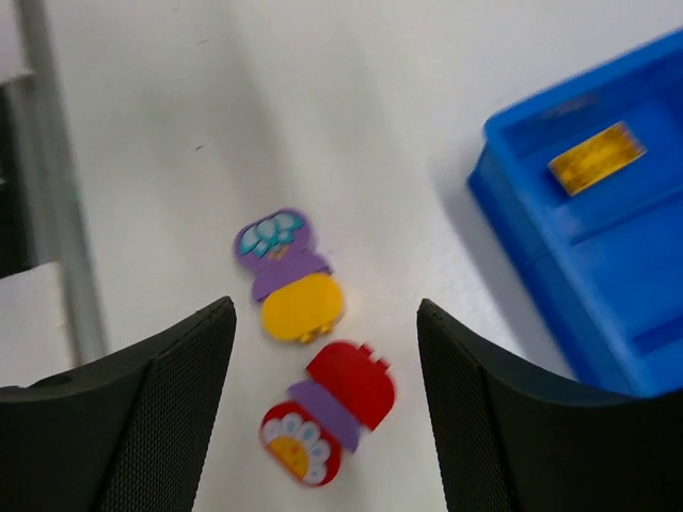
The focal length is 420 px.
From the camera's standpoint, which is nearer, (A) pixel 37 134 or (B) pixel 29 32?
(A) pixel 37 134

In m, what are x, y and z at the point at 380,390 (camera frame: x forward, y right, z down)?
(0.290, 0.027, 0.089)

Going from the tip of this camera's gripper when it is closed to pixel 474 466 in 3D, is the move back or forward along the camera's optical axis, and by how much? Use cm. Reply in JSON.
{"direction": "back", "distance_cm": 6.4}

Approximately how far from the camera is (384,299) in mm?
335

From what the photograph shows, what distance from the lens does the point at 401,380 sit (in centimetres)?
32.0

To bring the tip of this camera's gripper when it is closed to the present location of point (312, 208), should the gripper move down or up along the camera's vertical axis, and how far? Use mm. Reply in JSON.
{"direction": "up", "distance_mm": 63}

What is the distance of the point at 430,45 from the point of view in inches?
15.10

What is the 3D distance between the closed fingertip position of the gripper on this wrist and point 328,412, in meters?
0.166

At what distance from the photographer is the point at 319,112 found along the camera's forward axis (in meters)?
0.379

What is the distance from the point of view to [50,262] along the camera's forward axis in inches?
14.56

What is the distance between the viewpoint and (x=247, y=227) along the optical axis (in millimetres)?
327

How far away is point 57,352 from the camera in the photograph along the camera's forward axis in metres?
0.349

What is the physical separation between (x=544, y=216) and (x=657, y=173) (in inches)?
6.19

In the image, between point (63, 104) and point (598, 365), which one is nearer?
point (598, 365)

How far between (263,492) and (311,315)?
13.9 centimetres

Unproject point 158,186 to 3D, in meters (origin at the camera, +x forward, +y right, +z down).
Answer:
(0.380, -0.167, -0.070)

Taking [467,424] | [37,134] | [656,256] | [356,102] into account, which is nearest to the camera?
[467,424]

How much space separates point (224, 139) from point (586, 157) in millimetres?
305

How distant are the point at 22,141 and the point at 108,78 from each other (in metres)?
0.103

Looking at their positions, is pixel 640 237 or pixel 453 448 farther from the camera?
pixel 640 237

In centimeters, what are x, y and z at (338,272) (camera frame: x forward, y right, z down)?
(34.4, -0.2, 0.8)

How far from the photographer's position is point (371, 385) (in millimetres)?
291

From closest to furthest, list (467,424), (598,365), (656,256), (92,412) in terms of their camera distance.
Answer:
(92,412) → (467,424) → (598,365) → (656,256)

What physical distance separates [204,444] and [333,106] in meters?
0.326

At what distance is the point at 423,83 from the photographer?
0.375 metres

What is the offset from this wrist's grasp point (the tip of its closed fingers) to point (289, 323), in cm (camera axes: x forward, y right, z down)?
(15.8, -3.2, 2.9)

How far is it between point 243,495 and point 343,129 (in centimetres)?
31.0
